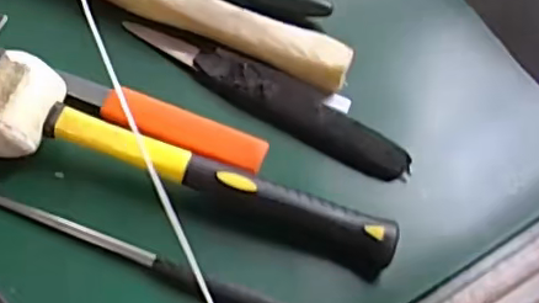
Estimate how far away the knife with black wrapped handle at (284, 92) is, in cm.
50.9
